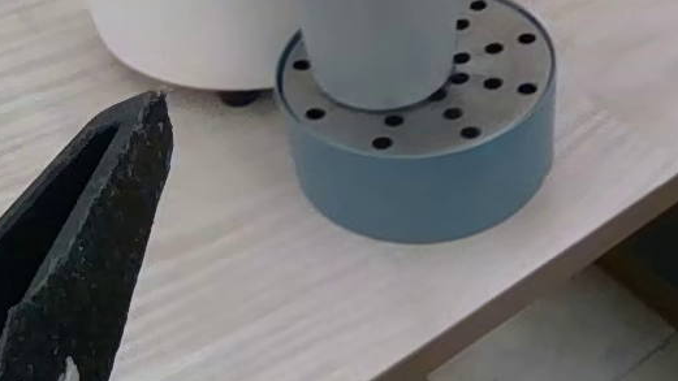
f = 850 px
Tell which is farther away: pixel (336, 148) or pixel (46, 216).
=> Pixel (336, 148)
Depth estimate for pixel (467, 327), please.
=> 32.8 cm
Need depth of pixel (659, 315) from the camera.
=> 113.2 cm
At what distance from the camera does pixel (341, 303) appear?
=> 33.7 cm
What's the spatial distance between pixel (659, 315) and pixel (467, 327)?
=> 89.9 cm
Distance of pixel (440, 7) from the lens?
=> 32.2 cm
Now find how far pixel (440, 7) is from pixel (333, 95).
=> 5.8 cm
Report the depth value at pixel (333, 95).
=> 34.8 cm
